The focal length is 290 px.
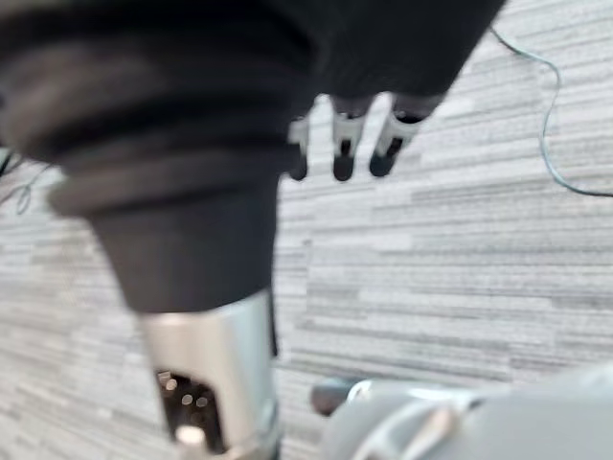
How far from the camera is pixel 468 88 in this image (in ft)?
2.26

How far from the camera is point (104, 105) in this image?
4.0cm

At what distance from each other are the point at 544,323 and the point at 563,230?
0.17 m

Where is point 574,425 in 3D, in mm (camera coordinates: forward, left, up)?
(177, -173, -116)

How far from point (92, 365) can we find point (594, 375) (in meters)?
1.13

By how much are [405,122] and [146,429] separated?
2.993ft

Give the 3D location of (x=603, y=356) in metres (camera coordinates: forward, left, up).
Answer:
(0.446, -0.480, -0.183)

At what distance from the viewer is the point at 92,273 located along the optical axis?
41.50 inches

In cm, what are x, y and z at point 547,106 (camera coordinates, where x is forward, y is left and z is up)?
(60.2, -52.0, 28.2)

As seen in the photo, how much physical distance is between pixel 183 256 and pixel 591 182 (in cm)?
74.4

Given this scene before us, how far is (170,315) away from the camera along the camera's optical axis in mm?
50

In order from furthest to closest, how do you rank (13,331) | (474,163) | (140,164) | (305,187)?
(13,331) > (305,187) > (474,163) > (140,164)

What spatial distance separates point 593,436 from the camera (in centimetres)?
16.6

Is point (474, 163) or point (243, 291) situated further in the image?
point (474, 163)

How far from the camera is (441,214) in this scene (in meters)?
0.62

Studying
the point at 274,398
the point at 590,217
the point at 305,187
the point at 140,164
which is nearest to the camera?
the point at 140,164

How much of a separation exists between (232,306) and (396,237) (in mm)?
634

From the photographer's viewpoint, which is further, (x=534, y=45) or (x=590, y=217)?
(x=534, y=45)

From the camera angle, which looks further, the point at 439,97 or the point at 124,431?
the point at 124,431

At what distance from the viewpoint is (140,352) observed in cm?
82.5

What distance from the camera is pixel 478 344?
0.52 meters

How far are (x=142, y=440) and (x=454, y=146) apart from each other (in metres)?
1.04

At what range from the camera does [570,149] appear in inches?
22.02
